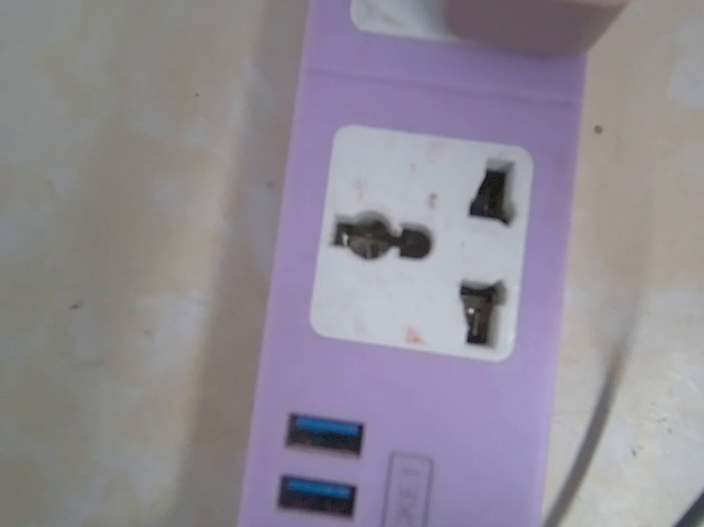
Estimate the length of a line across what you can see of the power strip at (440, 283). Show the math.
Actual size ≈ 4.3 cm
Opposite edges: (273, 263), (562, 298)
Size in the image = √((562 − 273)² + (298 − 263)²) = 291 px
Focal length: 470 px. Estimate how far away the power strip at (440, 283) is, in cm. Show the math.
Distance from the camera = focal length × actual size / size in the image = 470 × 4.3 / 291 = 6.9 cm
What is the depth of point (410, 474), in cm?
6.8
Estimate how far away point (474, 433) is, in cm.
6.8
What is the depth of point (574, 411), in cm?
9.8
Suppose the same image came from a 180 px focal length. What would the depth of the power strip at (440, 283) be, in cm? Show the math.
Distance from the camera = focal length × actual size / size in the image = 180 × 4.3 / 291 = 2.7 cm
